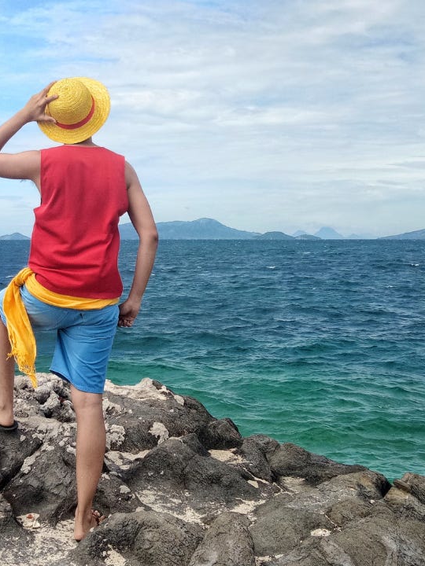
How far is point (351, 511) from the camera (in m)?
4.645
